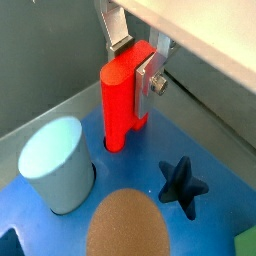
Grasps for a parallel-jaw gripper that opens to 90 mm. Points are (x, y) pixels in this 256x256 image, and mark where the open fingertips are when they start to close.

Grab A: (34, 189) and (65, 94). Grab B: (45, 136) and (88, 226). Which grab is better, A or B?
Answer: B

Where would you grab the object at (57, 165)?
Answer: [[11, 192], [114, 155]]

